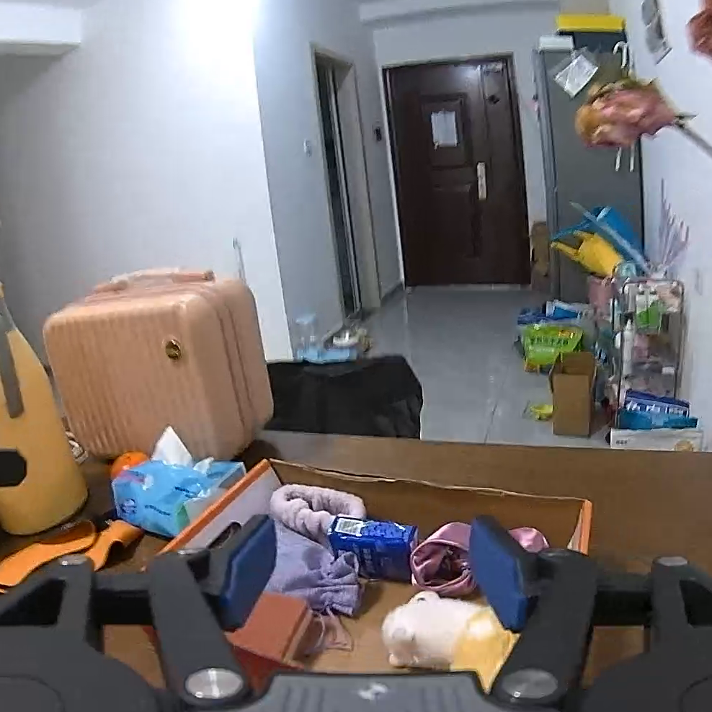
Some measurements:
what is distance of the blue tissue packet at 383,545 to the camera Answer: 44.1 cm
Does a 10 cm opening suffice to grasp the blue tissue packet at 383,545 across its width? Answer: Yes
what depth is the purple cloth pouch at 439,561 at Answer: 44.2 cm
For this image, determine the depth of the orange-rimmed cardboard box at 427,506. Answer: 49.0 cm
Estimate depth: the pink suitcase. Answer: 61.3 cm
